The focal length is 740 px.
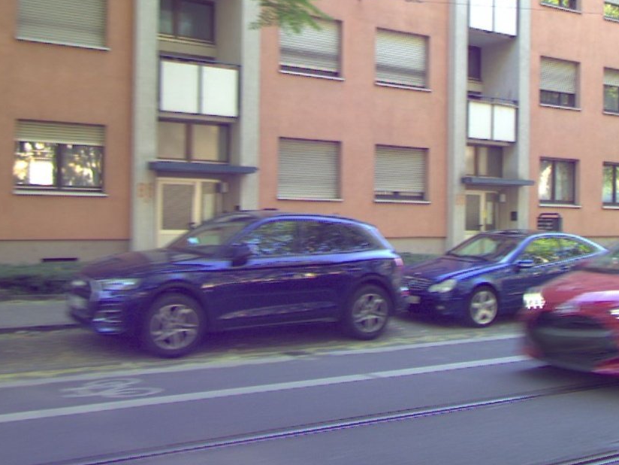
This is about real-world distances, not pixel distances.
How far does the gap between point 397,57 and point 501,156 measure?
458 cm

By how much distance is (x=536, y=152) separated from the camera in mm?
22452

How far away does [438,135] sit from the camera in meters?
19.9

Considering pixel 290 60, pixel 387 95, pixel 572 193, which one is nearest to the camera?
pixel 290 60

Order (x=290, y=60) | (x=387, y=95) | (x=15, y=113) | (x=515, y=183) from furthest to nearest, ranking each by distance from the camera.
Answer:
1. (x=515, y=183)
2. (x=387, y=95)
3. (x=290, y=60)
4. (x=15, y=113)

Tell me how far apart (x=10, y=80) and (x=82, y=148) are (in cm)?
198

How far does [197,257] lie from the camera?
8651mm

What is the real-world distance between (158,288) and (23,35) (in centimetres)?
813

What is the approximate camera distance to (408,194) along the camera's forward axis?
19614 mm

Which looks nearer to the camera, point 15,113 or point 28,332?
point 28,332

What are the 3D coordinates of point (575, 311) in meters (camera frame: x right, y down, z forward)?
(2.67, 0.76, 7.58)

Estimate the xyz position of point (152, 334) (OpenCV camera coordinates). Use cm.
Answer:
(-180, 111, 841)

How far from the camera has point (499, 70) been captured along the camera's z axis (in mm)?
21558

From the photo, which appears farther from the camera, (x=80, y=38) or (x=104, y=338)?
(x=80, y=38)

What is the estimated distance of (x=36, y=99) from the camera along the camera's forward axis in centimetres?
1436

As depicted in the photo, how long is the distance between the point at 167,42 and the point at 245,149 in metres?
3.12

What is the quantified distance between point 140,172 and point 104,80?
1977mm

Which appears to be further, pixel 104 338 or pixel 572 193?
pixel 572 193

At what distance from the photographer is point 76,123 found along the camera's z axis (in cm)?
1501

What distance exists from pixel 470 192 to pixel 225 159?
8.05 metres

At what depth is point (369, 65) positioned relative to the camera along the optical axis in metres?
18.7

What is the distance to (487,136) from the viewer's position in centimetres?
2107

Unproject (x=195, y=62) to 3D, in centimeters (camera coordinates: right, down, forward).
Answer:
(-249, -355, 1596)
